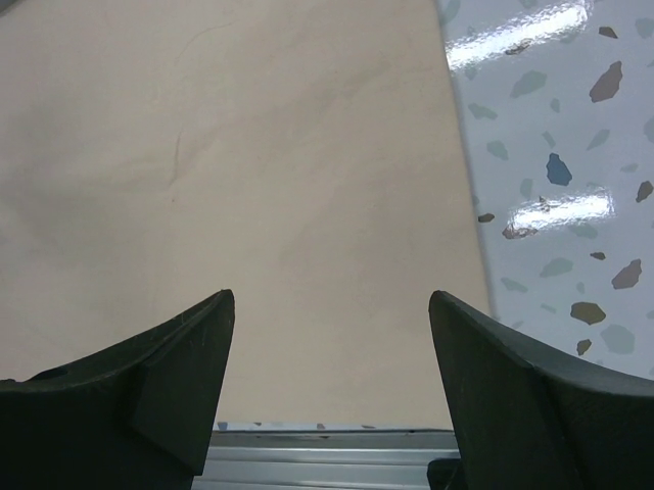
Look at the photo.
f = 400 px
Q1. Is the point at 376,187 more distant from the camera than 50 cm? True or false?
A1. false

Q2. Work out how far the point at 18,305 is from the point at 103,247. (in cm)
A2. 17.0

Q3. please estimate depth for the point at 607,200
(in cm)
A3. 24.6

